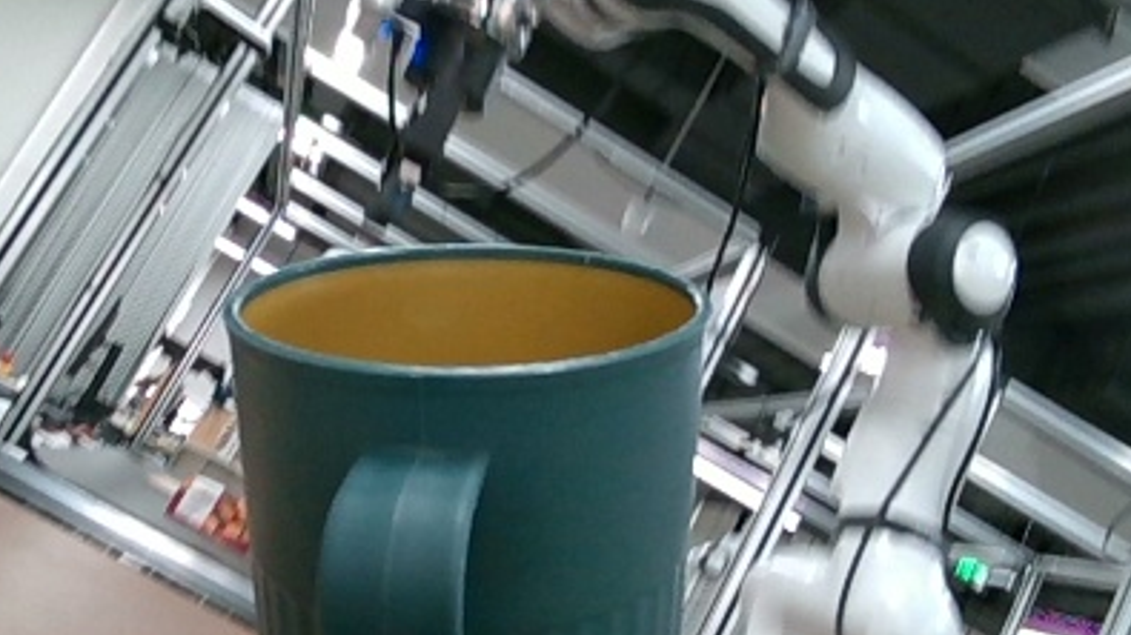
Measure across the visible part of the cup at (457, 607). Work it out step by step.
Real size ≈ 6.4 cm
Endpoints: (259, 628), (680, 584)
Apparent size = √((680 − 259)² + (628 − 584)²) = 423 px
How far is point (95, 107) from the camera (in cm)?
158.9
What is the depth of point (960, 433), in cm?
100.9
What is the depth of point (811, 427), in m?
1.713
